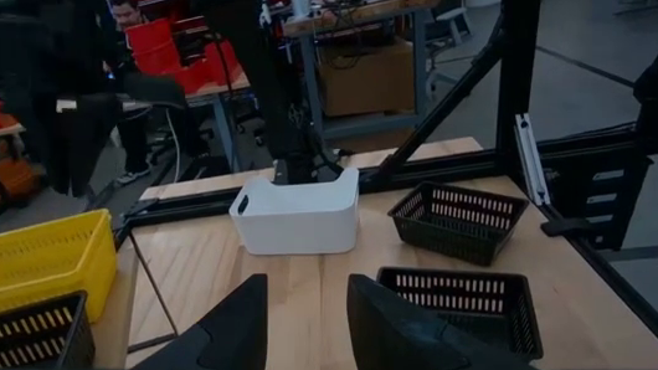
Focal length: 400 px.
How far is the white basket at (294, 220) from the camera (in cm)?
61.8
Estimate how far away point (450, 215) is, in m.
0.639
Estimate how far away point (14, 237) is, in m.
0.408
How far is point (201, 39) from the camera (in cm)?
262.3
